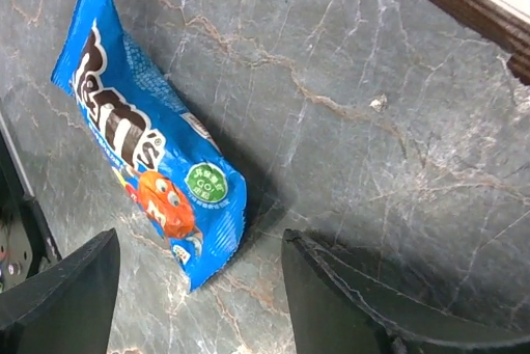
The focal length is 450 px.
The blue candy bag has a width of 3.9 centimetres.
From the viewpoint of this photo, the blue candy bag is 16.8 centimetres away.
